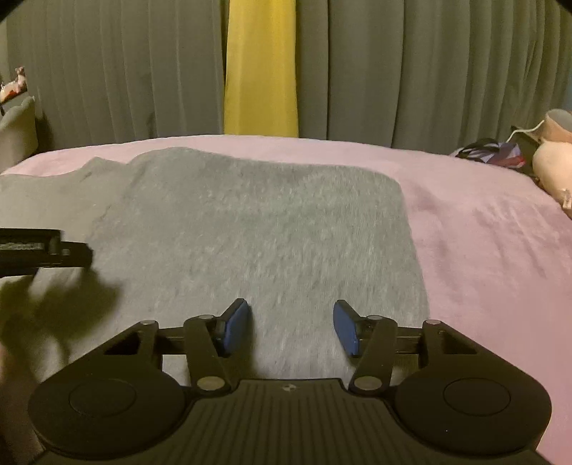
- camera depth of point 107,138: 103.0 centimetres
- point 102,353 z distance from camera: 6.0 centimetres
- depth reading for point 202,133: 103.5 centimetres
- distance from camera to point 377,103: 94.4 centimetres
